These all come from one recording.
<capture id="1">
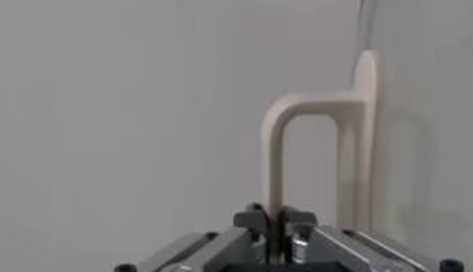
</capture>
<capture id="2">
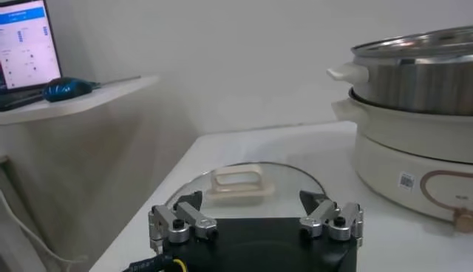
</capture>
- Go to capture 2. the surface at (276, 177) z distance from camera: 47.3 centimetres
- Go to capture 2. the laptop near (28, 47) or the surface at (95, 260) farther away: The surface at (95, 260)
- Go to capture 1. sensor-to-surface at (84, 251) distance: 57.4 centimetres
